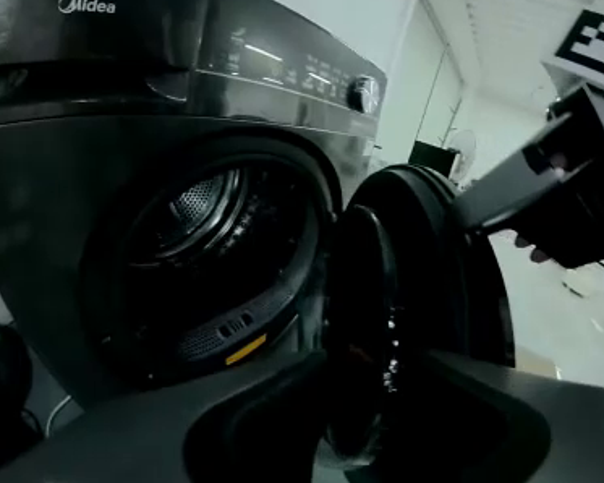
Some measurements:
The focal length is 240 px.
I need to know if the spot at (525, 305) is closer than 0.6m to the camera. (yes/no) -> no
How far back from the lens is the spot at (190, 86) in m? Number only. -> 0.20
Relative to the camera, is the spot at (527, 282) farther off than the spot at (416, 94)? (yes/no) -> no
